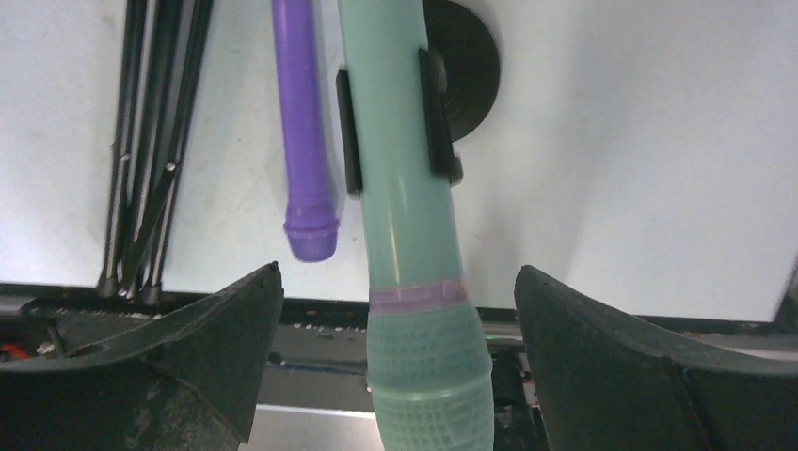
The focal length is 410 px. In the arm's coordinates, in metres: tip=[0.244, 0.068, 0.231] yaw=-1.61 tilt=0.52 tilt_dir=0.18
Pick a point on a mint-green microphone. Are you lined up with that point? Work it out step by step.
Mint-green microphone: at (424, 338)
Going straight down, the gripper lands at: (398, 271)
Offset right in the picture ≈ 0.012 m
Offset up in the picture ≈ -0.008 m
Picture right, in the arm's axes = (cos(yaw), sin(yaw)) = (cos(-1.61), sin(-1.61)) = (-0.039, -0.999)
Picture up, in the arm's axes = (-sin(yaw), cos(yaw)) = (0.999, -0.039)
Move = offset right × picture right + offset up × picture up = 0.012 × (-0.039, -0.999) + (-0.008) × (0.999, -0.039) = (-0.008, -0.012) m
Target = tip + move = (0.244, 0.068) + (-0.008, -0.012) = (0.236, 0.056) m
Distance to move = √((-0.008)² + (-0.012)²) = 0.014 m
Lined up (within 0.02 m)? 0.014 < 0.02, so yes
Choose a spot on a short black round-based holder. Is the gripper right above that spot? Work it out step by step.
Short black round-based holder: at (458, 33)
Going straight down, the gripper lands at: (398, 271)
Offset right in the picture ≈ 0.019 m
Offset up in the picture ≈ 0.093 m
Picture right, in the arm's axes = (cos(yaw), sin(yaw)) = (cos(-1.61), sin(-1.61)) = (-0.039, -0.999)
Picture up, in the arm's axes = (-sin(yaw), cos(yaw)) = (0.999, -0.039)
Move = offset right × picture right + offset up × picture up = 0.019 × (-0.039, -0.999) + 0.093 × (0.999, -0.039) = (0.092, -0.023) m
Target = tip + move = (0.244, 0.068) + (0.092, -0.023) = (0.336, 0.045) m
Distance to move = √(0.092² + (-0.023)²) = 0.095 m
Lined up (within 0.02 m)? 0.095 ≥ 0.02, so no
